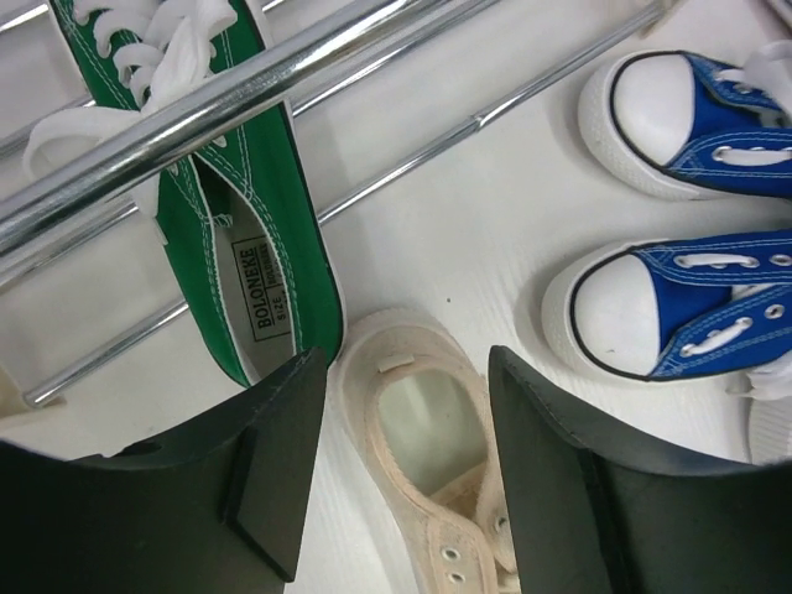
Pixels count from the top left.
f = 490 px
Applying a synthetic depth-of-field filter focused right near the lens, which would lose less detail, the green sneaker at (232, 210) or the blue sneaker at (688, 126)? -> the green sneaker
If a tool sweeps the beige shoe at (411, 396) rightward in the camera image, does the beige shoe get closer to the green sneaker at (232, 210)? -> no
Would a robot that believes the blue sneaker at (688, 126) is further left than the green sneaker at (232, 210) in this view be mistaken? -> yes
If this photo were mirrored horizontally, would the blue sneaker at (688, 126) appear to the left or right of the beige shoe? -> left
